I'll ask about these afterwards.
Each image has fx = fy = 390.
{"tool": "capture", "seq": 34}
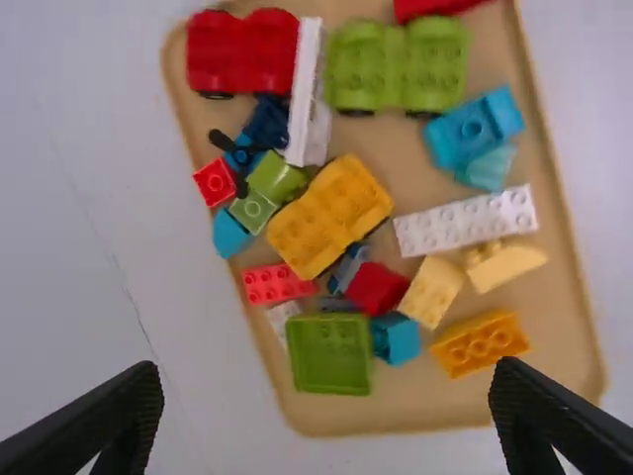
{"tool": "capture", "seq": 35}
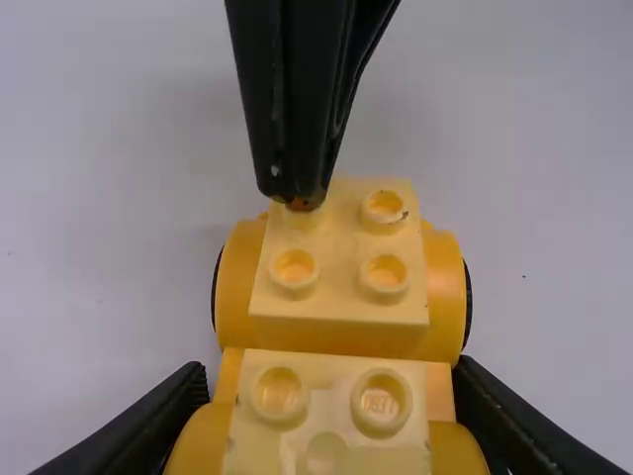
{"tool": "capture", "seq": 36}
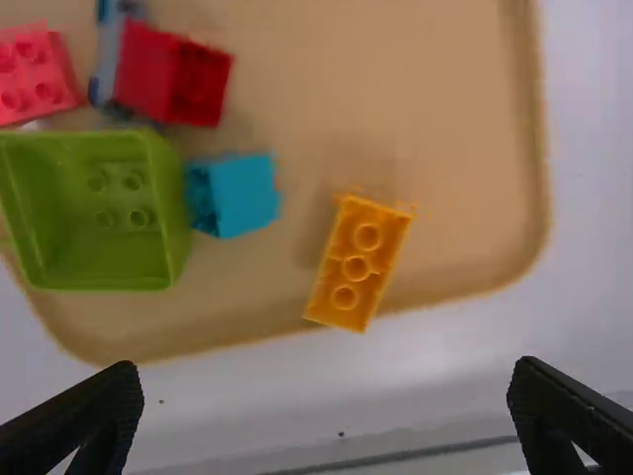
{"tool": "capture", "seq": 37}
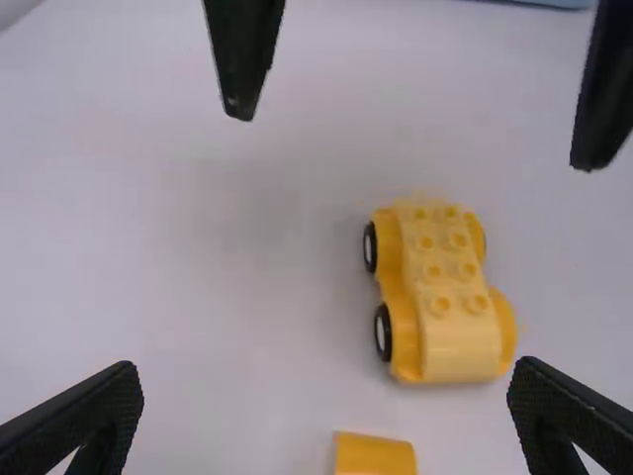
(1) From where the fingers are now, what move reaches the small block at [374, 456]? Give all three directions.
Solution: Roughly 1.9cm right, 6.8cm down and 2.7cm forward.
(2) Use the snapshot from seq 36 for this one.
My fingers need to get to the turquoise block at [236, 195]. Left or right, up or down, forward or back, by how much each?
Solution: 3.9cm left, 1.7cm up and 8.9cm forward to reach the turquoise block at [236, 195].
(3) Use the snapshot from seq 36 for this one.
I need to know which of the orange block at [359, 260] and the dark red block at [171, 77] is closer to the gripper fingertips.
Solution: The orange block is the closer one.
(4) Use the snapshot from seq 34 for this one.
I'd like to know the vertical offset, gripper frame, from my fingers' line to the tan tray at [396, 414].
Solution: Just 21.4cm down.
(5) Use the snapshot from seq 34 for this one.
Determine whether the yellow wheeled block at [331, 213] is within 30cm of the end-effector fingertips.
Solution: yep
